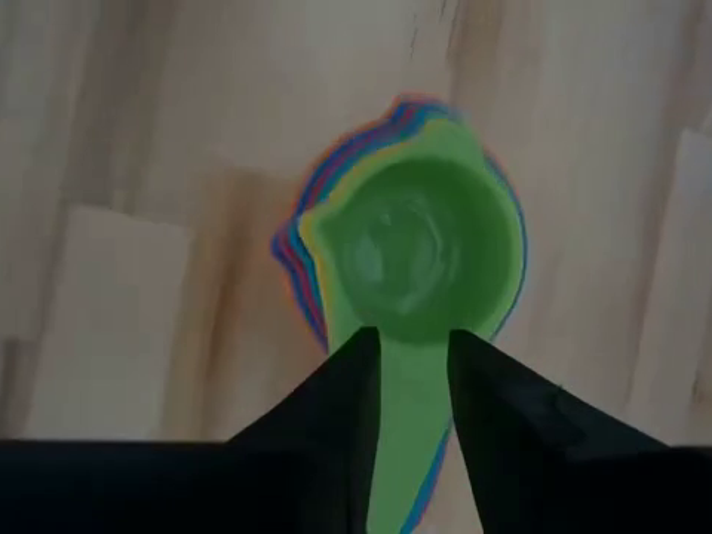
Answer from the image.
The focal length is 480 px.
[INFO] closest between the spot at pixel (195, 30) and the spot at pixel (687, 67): The spot at pixel (195, 30)
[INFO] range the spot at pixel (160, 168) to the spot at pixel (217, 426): 102 mm
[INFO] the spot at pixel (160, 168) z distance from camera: 181 mm
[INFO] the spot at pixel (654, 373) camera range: 254 mm
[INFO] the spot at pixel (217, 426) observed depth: 193 mm
